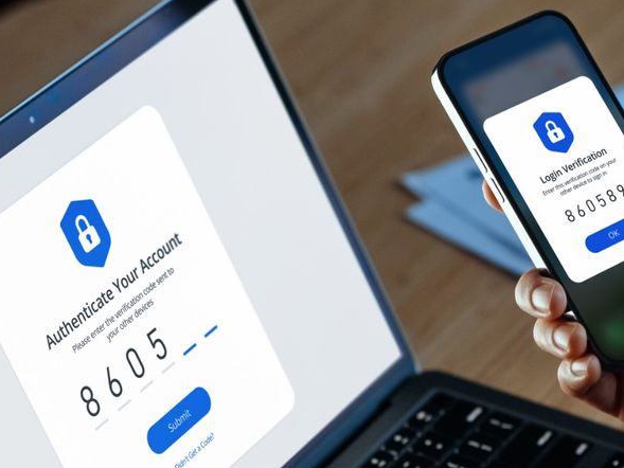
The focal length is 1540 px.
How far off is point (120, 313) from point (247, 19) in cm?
22

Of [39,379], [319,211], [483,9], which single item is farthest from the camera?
[483,9]

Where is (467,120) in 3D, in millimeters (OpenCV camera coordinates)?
(96, -71, 953)

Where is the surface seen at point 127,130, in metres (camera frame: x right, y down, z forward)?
(-0.11, -0.06, 0.92)

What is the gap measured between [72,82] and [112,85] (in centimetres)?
3

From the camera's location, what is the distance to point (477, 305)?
1.13 metres

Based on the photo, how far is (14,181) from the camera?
86 centimetres

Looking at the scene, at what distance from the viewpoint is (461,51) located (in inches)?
38.2

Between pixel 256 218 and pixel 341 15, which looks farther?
pixel 341 15

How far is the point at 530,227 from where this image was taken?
3.06 ft

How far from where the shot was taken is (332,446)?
38.0 inches

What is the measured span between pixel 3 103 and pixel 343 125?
0.30m

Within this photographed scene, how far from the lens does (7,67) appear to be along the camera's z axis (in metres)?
1.40

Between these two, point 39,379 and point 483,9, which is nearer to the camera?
point 39,379

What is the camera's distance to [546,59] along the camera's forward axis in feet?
3.20

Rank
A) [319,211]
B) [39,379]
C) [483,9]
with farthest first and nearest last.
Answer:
[483,9]
[319,211]
[39,379]

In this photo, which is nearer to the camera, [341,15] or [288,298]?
[288,298]

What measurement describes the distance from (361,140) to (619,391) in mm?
404

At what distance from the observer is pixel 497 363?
1.07 metres

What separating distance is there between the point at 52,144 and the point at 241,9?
176 mm

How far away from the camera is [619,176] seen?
95 cm

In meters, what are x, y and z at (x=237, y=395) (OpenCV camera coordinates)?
(-0.04, 0.10, 0.93)

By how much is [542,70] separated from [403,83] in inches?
15.5
